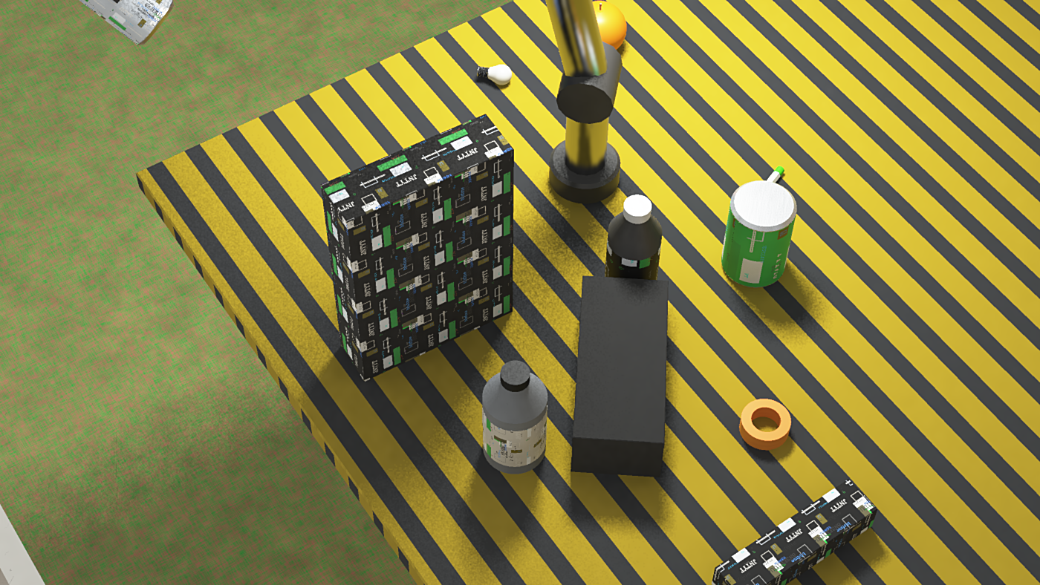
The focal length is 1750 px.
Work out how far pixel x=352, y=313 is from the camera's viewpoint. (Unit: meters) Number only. 1.85
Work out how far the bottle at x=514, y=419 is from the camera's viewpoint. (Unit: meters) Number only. 1.78
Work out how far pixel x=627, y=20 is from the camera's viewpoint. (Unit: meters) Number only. 2.28
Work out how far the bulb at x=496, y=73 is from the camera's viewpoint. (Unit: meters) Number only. 2.19
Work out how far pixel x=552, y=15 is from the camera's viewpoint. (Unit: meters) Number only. 1.88
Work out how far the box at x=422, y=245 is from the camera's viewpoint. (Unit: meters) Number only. 1.81
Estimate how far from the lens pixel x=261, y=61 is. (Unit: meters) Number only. 3.33
